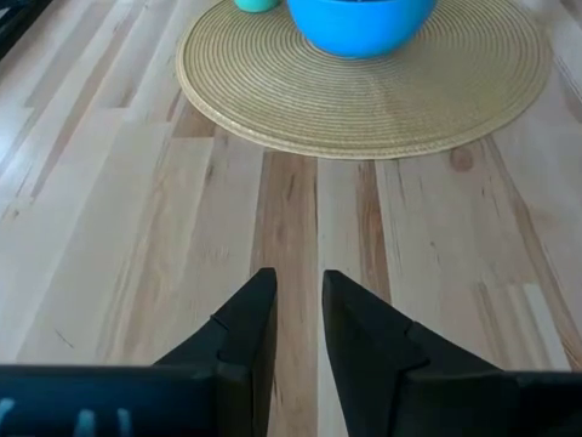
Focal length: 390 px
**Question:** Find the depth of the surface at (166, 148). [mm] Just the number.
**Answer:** 331

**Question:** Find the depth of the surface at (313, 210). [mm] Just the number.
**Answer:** 283

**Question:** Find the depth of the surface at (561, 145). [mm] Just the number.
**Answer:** 312

